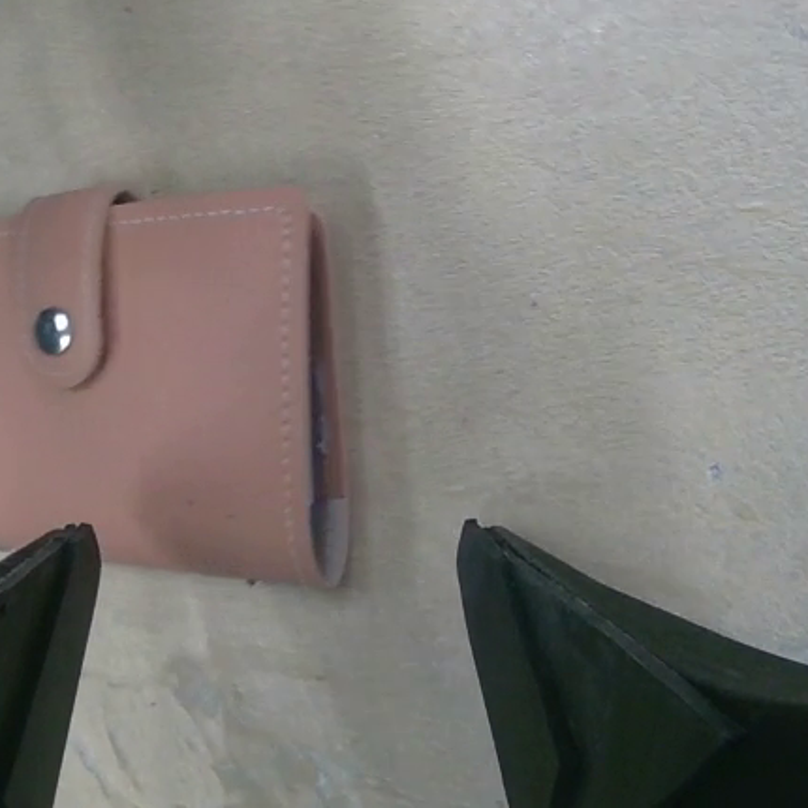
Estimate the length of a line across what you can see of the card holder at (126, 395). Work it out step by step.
True size ≈ 7.5 cm
Opposite edges: (126, 560), (130, 198)
Size in pixels = √((130 - 126)² + (560 - 198)²) = 362 px
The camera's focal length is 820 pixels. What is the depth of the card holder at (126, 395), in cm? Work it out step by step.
Depth = focal length · true size / size in pixels = 820 · 7.5 / 362 = 17.0 cm
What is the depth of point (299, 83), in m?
0.16
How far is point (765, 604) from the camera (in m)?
0.14
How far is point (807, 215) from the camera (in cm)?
12.9
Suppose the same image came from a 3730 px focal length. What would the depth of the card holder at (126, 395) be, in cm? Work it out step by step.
Depth = focal length · true size / size in pixels = 3730 · 7.5 / 362 = 77.3 cm
